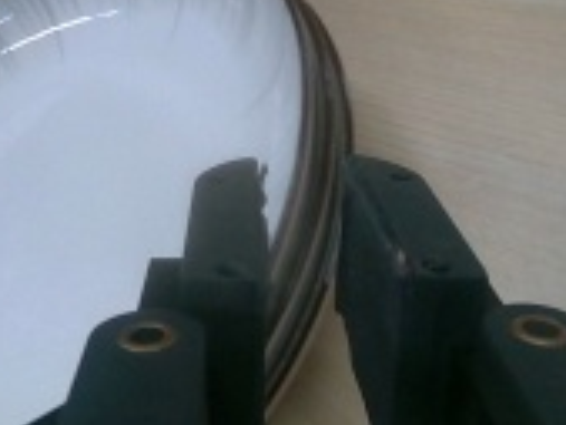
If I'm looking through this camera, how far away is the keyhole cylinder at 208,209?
I can't answer that: there isn't a keyhole cylinder in the photo.

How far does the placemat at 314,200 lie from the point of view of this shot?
I can't spot any placemat.

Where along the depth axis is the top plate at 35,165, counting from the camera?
9.0in.

